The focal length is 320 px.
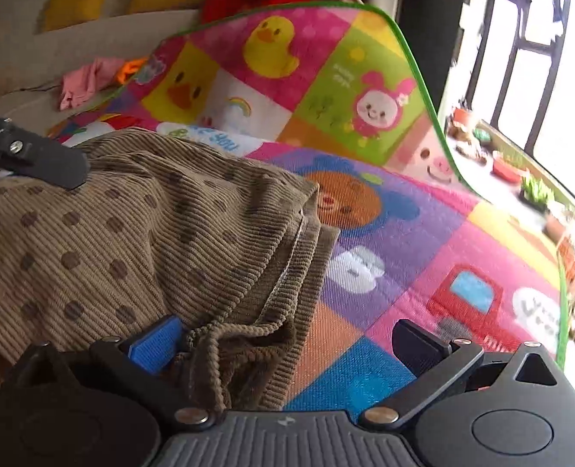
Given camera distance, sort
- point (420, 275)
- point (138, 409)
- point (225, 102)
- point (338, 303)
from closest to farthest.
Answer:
point (138, 409)
point (338, 303)
point (420, 275)
point (225, 102)

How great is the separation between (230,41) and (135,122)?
29.2 cm

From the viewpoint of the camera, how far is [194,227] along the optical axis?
0.167 metres

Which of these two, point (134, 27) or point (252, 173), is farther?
point (134, 27)

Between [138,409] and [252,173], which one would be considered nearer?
[138,409]

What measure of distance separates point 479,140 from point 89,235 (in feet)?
10.205

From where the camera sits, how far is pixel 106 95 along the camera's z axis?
30.35 inches

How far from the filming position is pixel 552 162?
1796 mm

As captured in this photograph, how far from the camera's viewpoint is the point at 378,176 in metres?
0.324

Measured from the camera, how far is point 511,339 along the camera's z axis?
0.584 feet

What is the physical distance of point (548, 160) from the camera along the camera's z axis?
6.026 ft

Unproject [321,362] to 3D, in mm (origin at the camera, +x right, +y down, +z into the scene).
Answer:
(18, 68, 159)

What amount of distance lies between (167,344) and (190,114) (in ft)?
2.065

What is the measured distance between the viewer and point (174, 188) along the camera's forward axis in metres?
0.183

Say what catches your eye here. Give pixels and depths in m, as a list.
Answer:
- play mat (411, 255): 0.239 m
- brown corduroy garment (131, 238): 0.146 m

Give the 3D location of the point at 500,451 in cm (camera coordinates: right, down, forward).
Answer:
(3.9, 3.9, 3.9)

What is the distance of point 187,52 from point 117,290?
70.2 cm

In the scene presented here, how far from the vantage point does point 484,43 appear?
2507 millimetres
